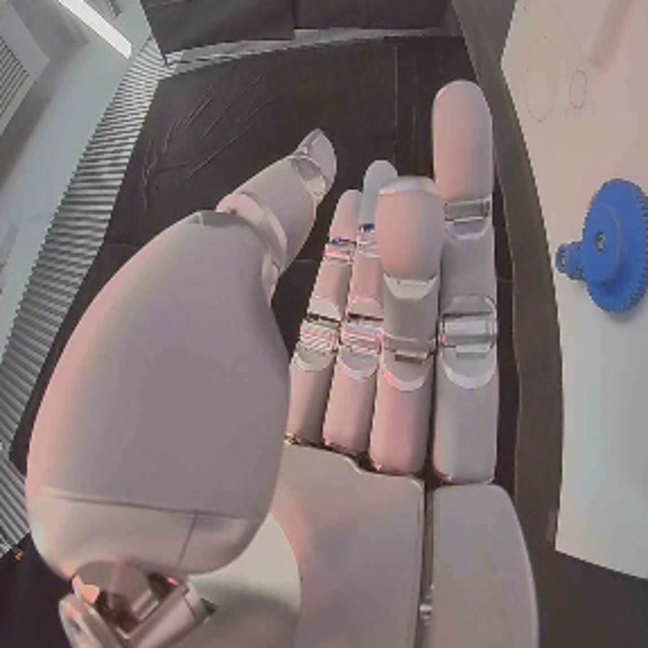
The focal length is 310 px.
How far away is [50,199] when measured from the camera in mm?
1111

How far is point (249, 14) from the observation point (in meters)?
0.882

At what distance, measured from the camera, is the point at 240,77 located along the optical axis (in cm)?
97.5

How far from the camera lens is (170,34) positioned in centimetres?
90.3

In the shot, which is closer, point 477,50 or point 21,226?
point 477,50

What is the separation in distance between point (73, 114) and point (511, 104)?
79.32 inches

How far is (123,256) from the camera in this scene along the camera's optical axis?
928mm

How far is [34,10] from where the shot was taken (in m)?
0.873

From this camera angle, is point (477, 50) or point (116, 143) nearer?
point (477, 50)

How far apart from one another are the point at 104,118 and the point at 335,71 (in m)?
1.182

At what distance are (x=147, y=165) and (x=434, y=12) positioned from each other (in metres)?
1.234

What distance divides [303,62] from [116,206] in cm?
86.5

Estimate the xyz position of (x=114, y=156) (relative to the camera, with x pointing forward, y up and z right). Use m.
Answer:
(1.065, 0.592, -0.936)

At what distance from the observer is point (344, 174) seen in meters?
0.834

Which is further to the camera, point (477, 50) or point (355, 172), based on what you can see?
point (355, 172)

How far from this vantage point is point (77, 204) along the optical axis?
1.072m

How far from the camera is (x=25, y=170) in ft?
3.774

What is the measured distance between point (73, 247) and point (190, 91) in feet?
2.562

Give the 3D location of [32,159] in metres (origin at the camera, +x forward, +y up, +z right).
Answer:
(1.158, 0.753, -1.733)

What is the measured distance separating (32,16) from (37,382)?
1.832m

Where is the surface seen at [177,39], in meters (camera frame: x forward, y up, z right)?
(0.927, 0.939, -0.576)
